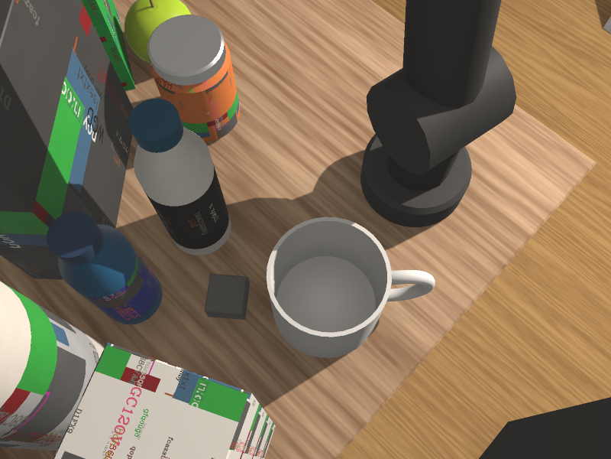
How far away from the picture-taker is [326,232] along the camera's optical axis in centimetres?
43.9

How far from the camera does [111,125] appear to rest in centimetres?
48.2

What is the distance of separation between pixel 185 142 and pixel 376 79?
0.255 metres

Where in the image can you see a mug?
(334, 285)

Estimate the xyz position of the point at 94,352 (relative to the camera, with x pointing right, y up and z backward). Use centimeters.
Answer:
(-14.9, -8.6, -41.4)

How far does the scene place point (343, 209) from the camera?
20.01 inches

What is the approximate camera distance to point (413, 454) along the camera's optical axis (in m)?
1.255

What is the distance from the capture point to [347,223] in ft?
1.371

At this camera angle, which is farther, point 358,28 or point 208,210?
point 358,28

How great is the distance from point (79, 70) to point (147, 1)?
0.141 meters

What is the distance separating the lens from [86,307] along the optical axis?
476mm

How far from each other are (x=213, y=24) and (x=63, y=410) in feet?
0.982

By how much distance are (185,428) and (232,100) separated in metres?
0.323

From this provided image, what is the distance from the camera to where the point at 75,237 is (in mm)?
353

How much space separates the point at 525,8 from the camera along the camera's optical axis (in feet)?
5.620

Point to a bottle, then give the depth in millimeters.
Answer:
[105,268], 374 millimeters

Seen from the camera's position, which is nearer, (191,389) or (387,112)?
(191,389)

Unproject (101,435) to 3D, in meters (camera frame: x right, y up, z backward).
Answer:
(-0.085, -0.085, -0.243)
